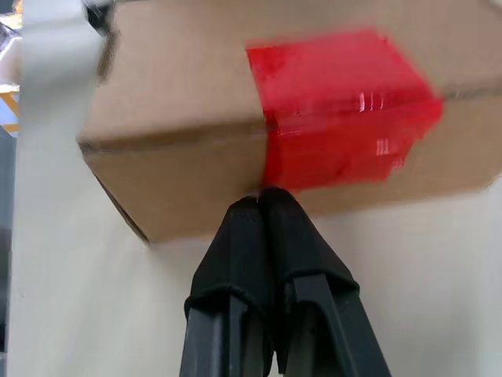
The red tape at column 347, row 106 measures 0.042 m across.
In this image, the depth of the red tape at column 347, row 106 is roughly 0.074 m.
